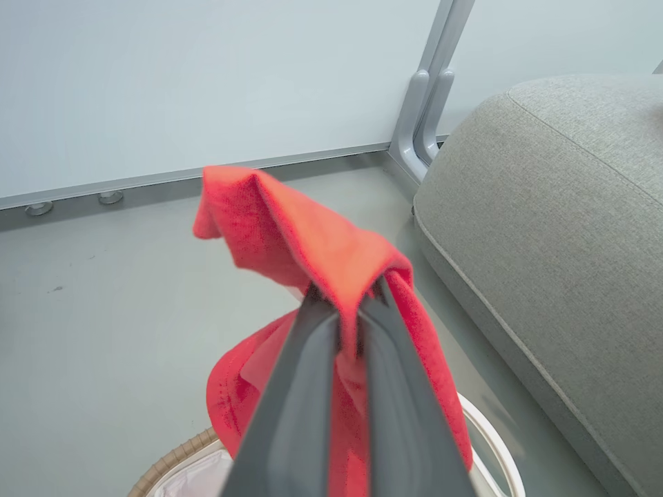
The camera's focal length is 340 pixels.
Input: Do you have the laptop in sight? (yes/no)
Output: no
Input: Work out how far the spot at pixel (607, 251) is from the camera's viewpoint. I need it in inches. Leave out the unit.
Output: 11.9
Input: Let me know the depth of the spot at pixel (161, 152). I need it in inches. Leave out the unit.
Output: 20.0
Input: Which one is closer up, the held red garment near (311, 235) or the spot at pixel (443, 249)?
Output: held red garment near (311, 235)
